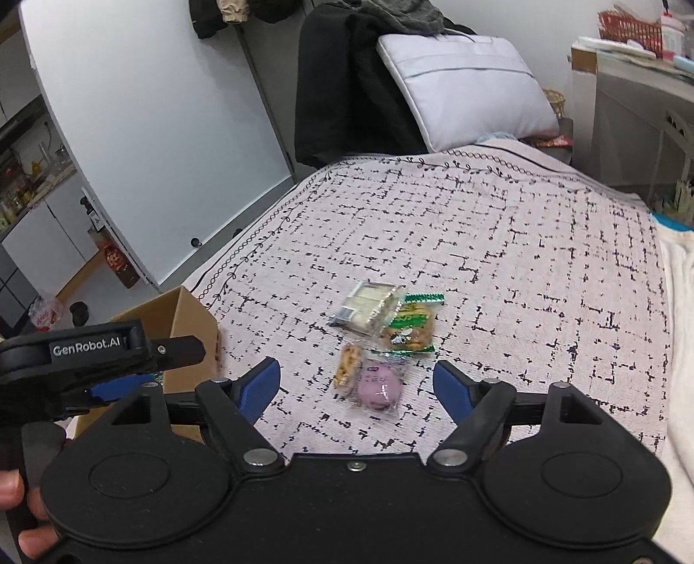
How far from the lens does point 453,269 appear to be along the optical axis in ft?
1.229

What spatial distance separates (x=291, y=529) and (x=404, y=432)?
238 mm

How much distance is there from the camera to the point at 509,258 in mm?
359

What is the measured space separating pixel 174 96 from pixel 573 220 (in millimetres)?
1467

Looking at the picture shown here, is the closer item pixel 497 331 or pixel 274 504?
pixel 274 504

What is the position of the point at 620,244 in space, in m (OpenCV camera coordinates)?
(0.336, -0.052, 0.307)

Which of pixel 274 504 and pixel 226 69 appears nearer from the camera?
pixel 274 504

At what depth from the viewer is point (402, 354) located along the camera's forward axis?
30.0 centimetres

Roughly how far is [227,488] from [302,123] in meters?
0.693

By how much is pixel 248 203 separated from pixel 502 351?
152.2cm

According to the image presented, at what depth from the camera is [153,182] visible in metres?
1.133

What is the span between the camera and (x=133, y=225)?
1.124 meters

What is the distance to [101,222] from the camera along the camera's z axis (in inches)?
47.43

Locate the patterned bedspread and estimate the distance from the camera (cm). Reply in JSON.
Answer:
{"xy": [499, 243], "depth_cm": 38.0}

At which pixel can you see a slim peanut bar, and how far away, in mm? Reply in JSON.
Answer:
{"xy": [348, 367], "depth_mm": 300}

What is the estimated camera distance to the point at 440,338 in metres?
0.313

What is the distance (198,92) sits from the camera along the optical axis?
112.8cm

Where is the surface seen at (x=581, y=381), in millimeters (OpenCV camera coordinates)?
(198, 84, 225)

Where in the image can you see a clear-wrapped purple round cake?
[378,384]

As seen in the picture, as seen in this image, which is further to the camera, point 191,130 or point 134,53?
point 191,130
